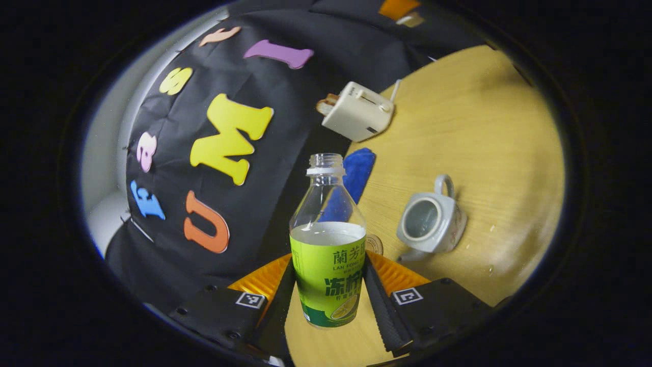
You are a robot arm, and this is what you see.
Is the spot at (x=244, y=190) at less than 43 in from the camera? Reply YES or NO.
YES

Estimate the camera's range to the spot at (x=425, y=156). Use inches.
8.7

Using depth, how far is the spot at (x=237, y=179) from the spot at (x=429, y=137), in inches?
23.3

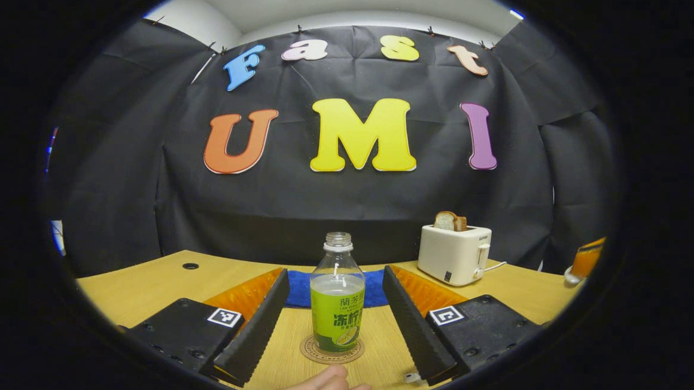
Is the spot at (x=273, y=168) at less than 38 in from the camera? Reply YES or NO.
YES

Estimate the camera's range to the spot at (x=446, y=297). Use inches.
3.6

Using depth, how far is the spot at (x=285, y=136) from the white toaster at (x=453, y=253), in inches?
24.1

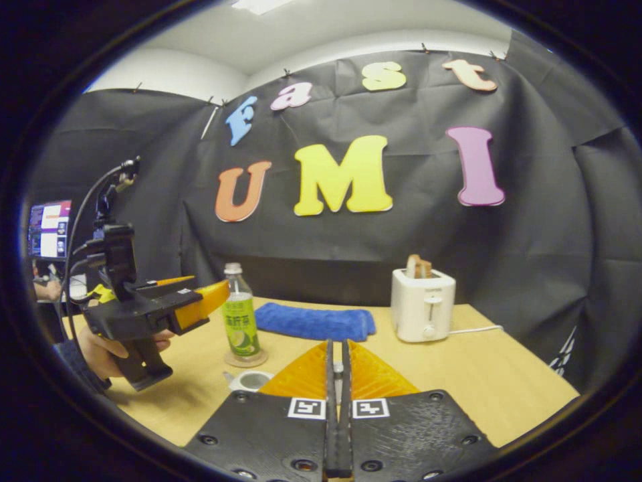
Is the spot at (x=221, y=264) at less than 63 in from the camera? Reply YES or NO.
YES

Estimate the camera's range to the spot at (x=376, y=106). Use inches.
25.7

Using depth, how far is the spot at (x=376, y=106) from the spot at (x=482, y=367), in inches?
37.1

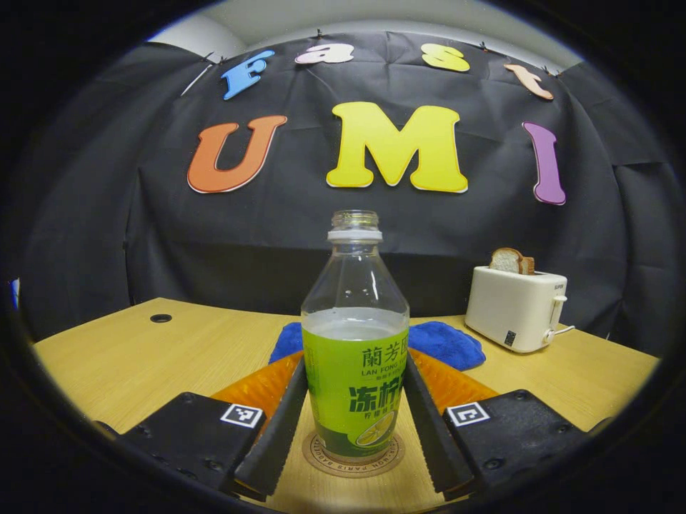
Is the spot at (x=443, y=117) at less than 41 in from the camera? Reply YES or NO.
YES

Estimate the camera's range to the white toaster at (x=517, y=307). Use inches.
11.7

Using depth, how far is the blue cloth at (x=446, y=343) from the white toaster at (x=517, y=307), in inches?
5.7

